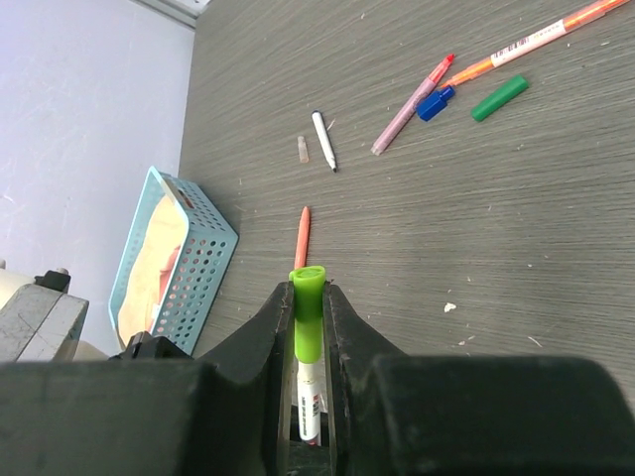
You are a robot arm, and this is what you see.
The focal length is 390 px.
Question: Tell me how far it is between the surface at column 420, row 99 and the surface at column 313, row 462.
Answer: 29.4 centimeters

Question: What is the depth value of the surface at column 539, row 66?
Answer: 27.4 centimeters

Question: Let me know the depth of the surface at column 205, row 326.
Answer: 60.1 centimeters

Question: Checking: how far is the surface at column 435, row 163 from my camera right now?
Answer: 33.0 centimeters

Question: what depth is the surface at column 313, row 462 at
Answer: 18.5 centimeters

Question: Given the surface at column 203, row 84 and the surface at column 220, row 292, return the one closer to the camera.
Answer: the surface at column 220, row 292

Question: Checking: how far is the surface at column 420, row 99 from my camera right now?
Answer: 34.0 centimeters

